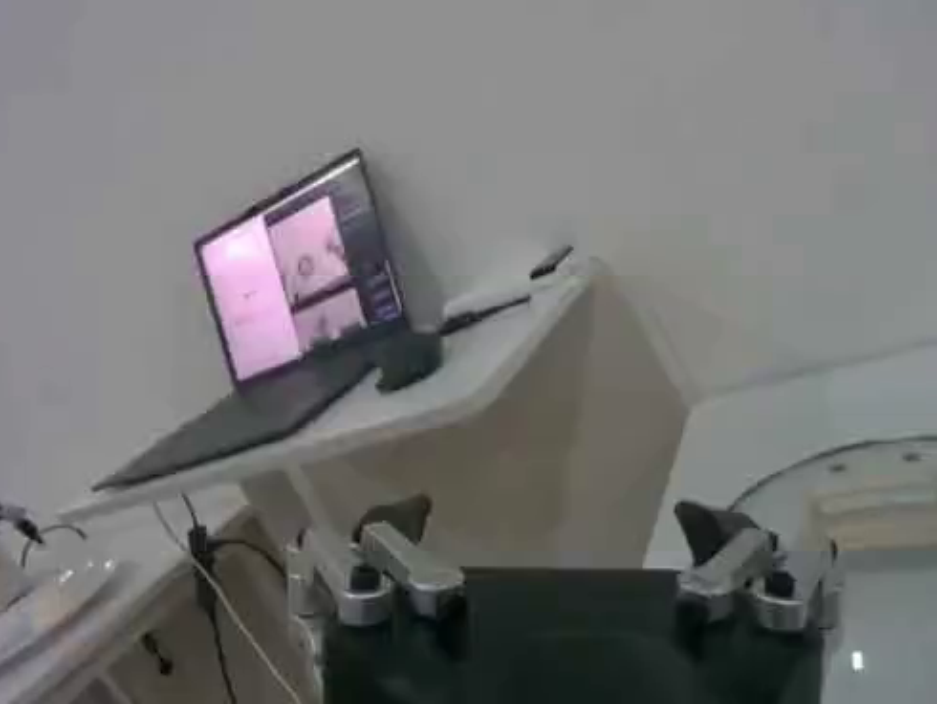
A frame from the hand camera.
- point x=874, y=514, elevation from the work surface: 34 mm.
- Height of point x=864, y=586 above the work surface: 0 mm.
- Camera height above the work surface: 344 mm.
